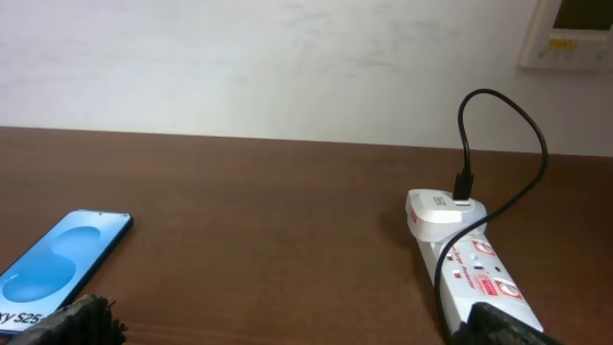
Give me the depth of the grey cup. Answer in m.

This image doesn't seem to have a grey cup in it.

Give the pixel coordinates of a wall panel.

x=589, y=19

At which pixel can you see a power strip, and how far away, in m?

x=477, y=271, 0.328 m

